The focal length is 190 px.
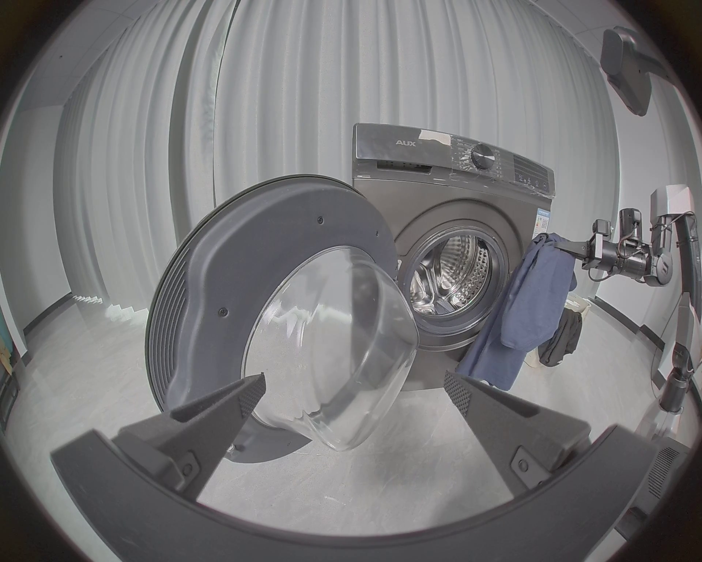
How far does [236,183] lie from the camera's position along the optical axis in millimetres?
828

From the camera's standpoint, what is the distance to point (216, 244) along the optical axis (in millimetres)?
119

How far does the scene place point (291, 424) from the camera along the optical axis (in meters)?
0.184

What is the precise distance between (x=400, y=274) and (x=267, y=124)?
37.53 inches

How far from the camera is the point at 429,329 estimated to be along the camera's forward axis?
0.538 meters

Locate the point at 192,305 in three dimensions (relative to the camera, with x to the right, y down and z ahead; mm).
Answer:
(-118, 19, 116)

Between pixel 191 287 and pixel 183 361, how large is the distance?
58 mm

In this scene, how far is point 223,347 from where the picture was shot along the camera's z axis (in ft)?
0.443

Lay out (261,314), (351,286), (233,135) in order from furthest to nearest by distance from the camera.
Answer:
(233,135) > (351,286) > (261,314)

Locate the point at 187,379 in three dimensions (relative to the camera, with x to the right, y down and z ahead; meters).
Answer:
(-0.129, 0.078, 0.110)

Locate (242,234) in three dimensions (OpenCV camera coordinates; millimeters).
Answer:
(-83, -35, 131)

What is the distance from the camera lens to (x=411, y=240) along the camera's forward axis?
438 millimetres

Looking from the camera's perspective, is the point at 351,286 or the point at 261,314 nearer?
the point at 261,314

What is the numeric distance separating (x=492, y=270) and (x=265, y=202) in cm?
62.2

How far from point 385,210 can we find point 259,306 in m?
0.341

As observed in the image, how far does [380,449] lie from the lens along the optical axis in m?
0.463

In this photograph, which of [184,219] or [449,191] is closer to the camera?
[449,191]

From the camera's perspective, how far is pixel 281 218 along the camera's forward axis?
0.155 m

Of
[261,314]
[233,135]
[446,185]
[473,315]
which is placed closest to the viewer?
[261,314]

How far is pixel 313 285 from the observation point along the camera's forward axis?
0.196 metres

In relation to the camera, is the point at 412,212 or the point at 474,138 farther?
the point at 474,138

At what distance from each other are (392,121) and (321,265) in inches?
36.88

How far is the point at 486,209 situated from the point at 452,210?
0.322ft
